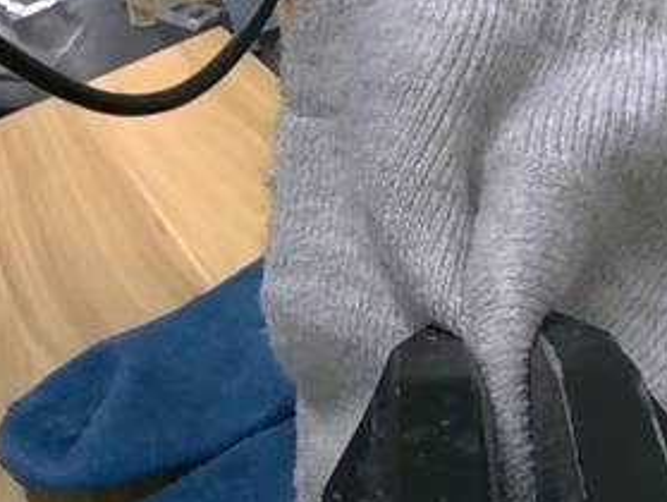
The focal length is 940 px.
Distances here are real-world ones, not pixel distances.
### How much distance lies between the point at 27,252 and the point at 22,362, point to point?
About 7.8 centimeters apart.

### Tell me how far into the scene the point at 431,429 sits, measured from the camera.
I'd estimate 7.4 centimeters.

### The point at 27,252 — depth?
I'd say 47.1 centimeters.

